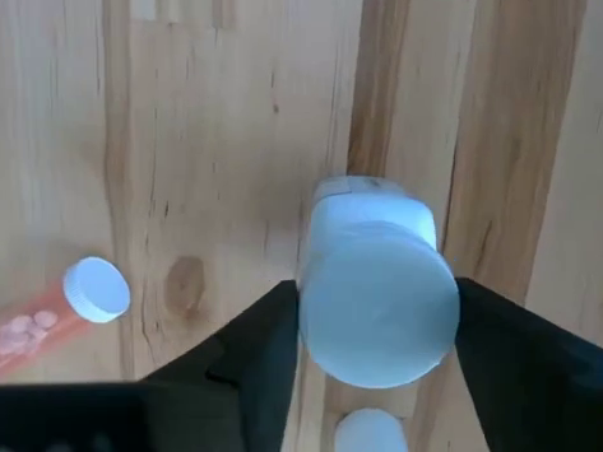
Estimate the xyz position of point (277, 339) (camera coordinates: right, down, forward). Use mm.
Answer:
(-4, 22, 80)

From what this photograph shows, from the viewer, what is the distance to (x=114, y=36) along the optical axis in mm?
165

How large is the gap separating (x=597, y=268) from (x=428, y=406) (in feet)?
0.337

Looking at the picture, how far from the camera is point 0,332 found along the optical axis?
183mm

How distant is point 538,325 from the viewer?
7.3 centimetres

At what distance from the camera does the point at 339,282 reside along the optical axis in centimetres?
9.3

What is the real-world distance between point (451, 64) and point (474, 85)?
0.042 feet

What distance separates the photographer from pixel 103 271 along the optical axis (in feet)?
0.574

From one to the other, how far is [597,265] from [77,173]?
0.230m

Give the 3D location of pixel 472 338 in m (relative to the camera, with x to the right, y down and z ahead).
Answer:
(0.037, 0.024, 0.086)

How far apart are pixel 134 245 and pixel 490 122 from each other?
0.520ft

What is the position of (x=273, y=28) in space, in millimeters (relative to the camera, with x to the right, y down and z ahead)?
(-10, -76, 161)

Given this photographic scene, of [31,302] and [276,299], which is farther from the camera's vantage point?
[31,302]

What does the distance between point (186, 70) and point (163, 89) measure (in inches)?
0.47

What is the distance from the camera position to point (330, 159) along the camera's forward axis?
171mm

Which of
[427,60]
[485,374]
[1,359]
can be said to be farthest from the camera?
[1,359]

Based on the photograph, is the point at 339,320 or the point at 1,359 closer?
the point at 339,320

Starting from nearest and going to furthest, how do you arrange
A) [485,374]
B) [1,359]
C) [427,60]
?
[485,374]
[427,60]
[1,359]

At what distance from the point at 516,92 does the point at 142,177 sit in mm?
158

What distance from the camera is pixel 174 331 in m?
0.192

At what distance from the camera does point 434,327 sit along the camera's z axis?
3.69 inches

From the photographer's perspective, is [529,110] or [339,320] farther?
[529,110]

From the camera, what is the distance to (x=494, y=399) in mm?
77
